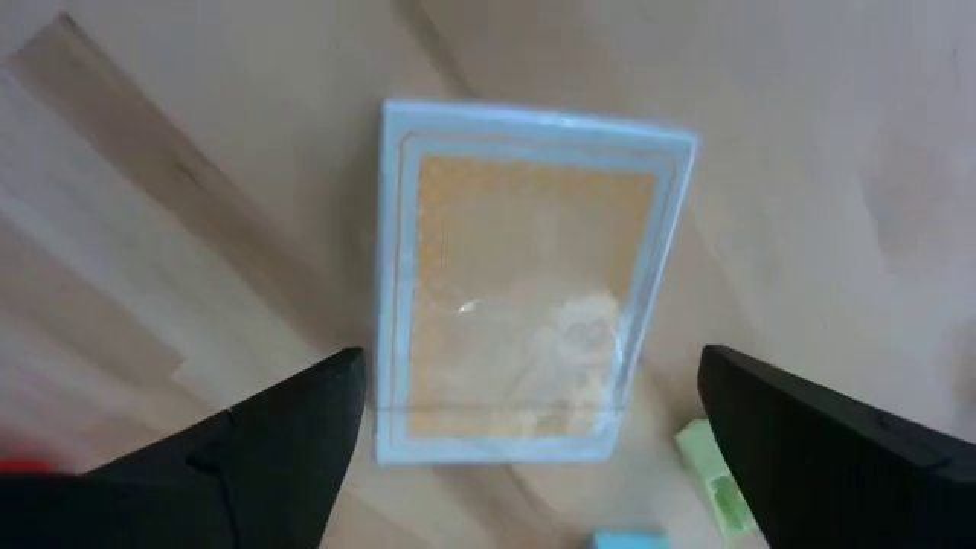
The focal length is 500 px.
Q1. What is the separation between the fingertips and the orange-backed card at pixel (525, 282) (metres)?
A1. That's about 0.02m.

